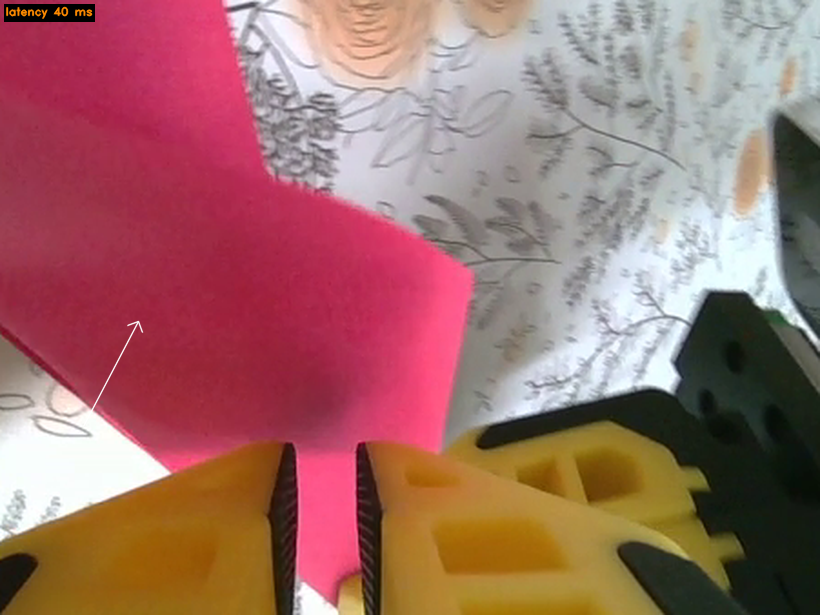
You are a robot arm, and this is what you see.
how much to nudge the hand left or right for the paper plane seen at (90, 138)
Close to 2.7 cm left.
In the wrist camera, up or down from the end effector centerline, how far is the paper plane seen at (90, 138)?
The paper plane seen at (90, 138) is 4.4 cm up.
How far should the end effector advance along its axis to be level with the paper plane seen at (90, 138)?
Looks like 0.7 cm.
